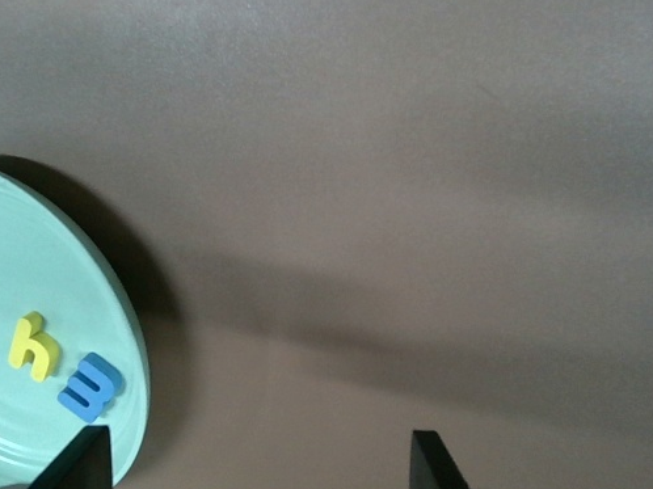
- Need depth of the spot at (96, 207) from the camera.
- 23.4 cm
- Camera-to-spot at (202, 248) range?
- 23.0 cm
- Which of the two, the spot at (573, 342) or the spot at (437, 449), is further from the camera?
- the spot at (573, 342)
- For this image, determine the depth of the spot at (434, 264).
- 21.2 cm
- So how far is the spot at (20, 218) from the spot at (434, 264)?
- 19.6 cm
